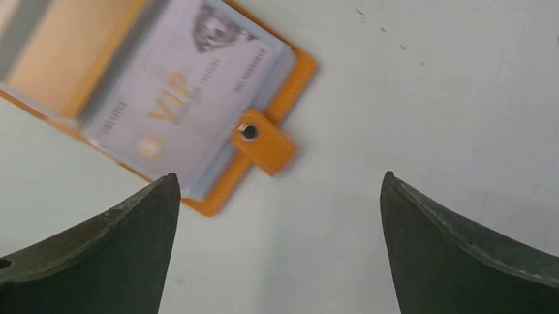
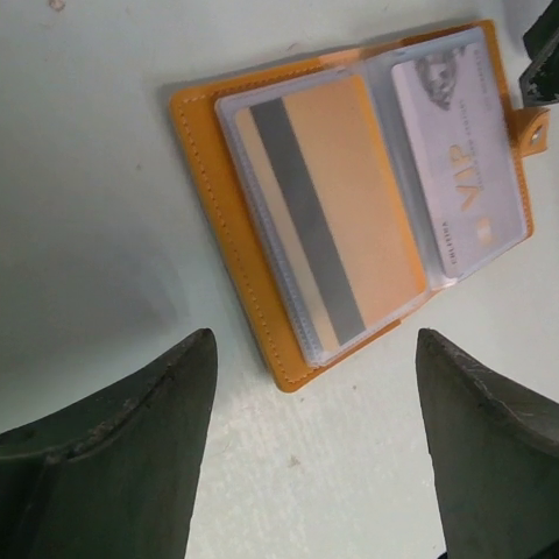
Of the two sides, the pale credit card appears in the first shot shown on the left.
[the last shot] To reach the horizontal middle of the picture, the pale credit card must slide left.
